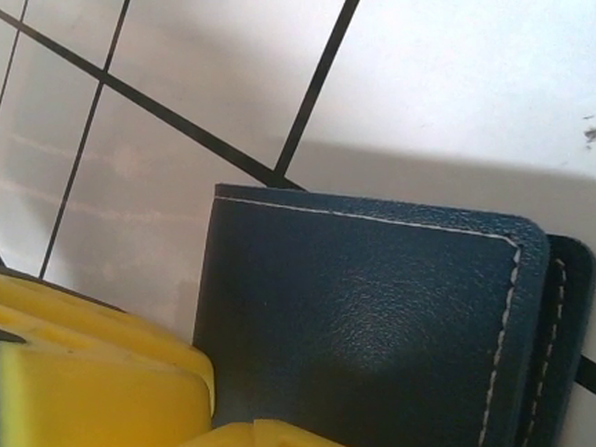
> What is the depth value of the spot at pixel [395, 149], in centimeters? Round it. Leave out the unit.
11
> In terms of depth, which comes first from the camera: the spot at pixel [65, 101] or the spot at pixel [4, 191]?
spot at pixel [65, 101]
> Taking 20 cm as the threshold, is the spot at pixel [283, 349] beyond it from the camera? True or false?
False.
> How far back from the lens is the spot at pixel [237, 335], in centimeters? Round it. Leave out the unit.
11
> What's the camera depth reading for the spot at pixel [530, 72], in centimeters? Round it. Leave out the unit.
9
